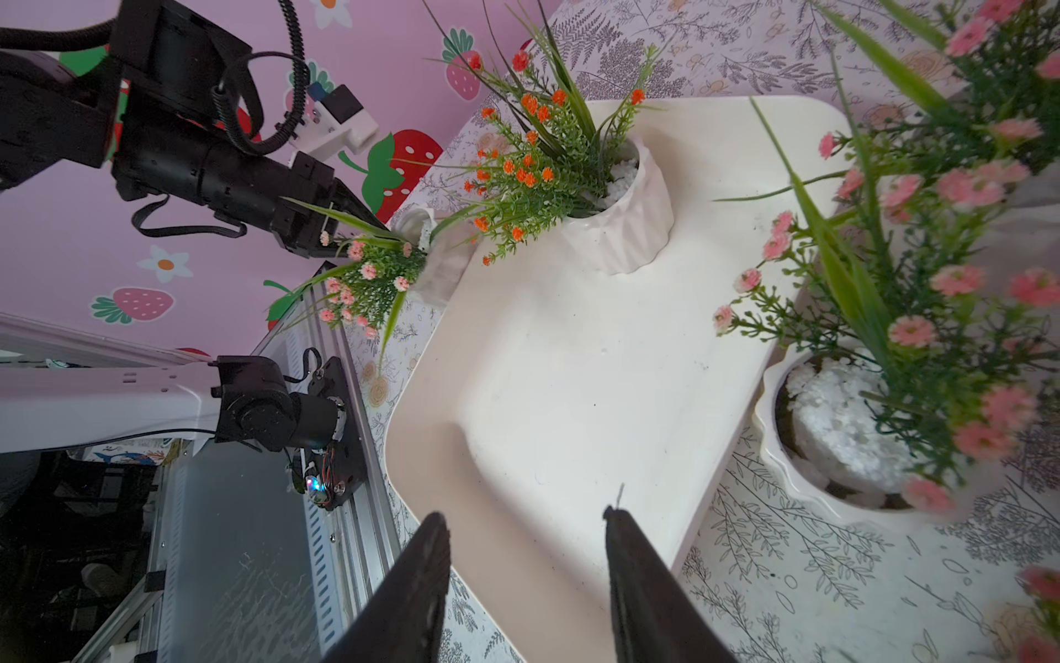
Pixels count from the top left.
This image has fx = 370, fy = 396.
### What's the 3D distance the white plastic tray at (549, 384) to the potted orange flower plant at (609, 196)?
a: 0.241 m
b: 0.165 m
b

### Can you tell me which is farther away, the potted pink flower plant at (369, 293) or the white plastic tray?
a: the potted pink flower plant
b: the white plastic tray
b

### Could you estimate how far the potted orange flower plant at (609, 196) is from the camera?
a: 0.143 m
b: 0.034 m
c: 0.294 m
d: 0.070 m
c

